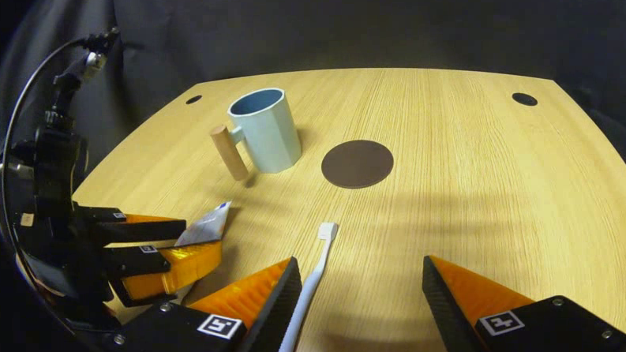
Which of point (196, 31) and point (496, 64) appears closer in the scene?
point (496, 64)

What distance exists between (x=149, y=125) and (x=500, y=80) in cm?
82.3

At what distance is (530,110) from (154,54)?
1000mm

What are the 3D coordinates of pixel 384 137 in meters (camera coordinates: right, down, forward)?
(0.091, -0.055, 0.310)

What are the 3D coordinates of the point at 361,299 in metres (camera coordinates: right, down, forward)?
(0.033, 0.110, 0.175)

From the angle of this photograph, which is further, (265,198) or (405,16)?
(405,16)

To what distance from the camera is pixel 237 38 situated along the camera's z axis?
1.760ft

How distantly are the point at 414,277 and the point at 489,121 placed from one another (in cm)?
26.3

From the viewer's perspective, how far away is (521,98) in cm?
29.8

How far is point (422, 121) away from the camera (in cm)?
31.6

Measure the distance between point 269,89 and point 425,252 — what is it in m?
0.262

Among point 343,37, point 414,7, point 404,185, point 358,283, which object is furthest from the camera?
point 343,37

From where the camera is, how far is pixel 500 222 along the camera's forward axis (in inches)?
7.13

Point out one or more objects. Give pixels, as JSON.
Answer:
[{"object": "toothbrush", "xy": [307, 293]}]

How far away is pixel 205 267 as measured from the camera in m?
0.190

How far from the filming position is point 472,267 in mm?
163

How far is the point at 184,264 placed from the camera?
171 millimetres

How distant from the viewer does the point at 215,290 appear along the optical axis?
0.208 meters
